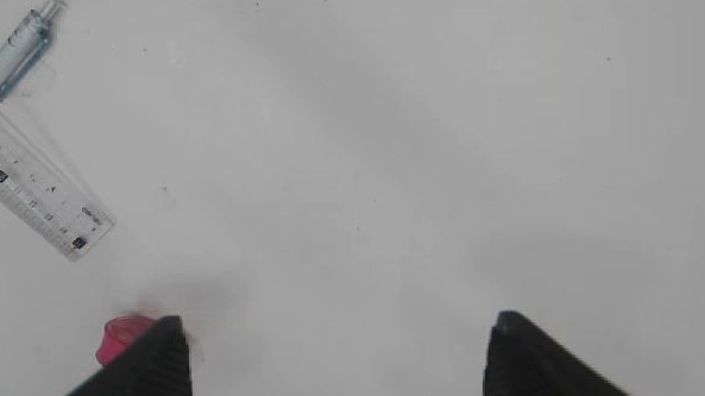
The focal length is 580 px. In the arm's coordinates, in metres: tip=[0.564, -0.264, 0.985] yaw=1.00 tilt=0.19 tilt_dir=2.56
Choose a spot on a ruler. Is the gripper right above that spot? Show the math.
Ruler: at (11, 170)
Where the gripper would land: (326, 171)
Offset right in the image: about -0.162 m
Offset up in the image: about 0.002 m
Image right, in the arm's axes = (cos(yaw), sin(yaw)) = (cos(1.00), sin(1.00)) = (0.540, 0.841)
Image up, in the arm's axes = (-sin(yaw), cos(yaw)) = (-0.841, 0.540)
Move = offset right * image right + offset up * image up = -0.162 * (0.540, 0.841) + 0.002 * (-0.841, 0.540) = (-0.089, -0.135) m
Target = tip + move = (0.564, -0.264) + (-0.089, -0.135) = (0.475, -0.399) m
Length of the move = sqrt((-0.089)^2 + (-0.135)^2) = 0.162 m
Lined up (within 0.02 m)? 0.162 >= 0.02, so no
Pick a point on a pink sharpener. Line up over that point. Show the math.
Pink sharpener: at (121, 331)
Where the gripper would land: (326, 171)
Offset right in the image: about -0.103 m
Offset up in the image: about -0.076 m
Image right, in the arm's axes = (cos(yaw), sin(yaw)) = (cos(1.00), sin(1.00)) = (0.540, 0.841)
Image up, in the arm's axes = (-sin(yaw), cos(yaw)) = (-0.841, 0.540)
Move = offset right * image right + offset up * image up = -0.103 * (0.540, 0.841) + (-0.076) * (-0.841, 0.540) = (0.008, -0.128) m
Target = tip + move = (0.564, -0.264) + (0.008, -0.128) = (0.572, -0.392) m
Length of the move = sqrt(0.008^2 + (-0.128)^2) = 0.128 m
Lined up to begin with (within 0.02 m)? 0.128 >= 0.02, so no
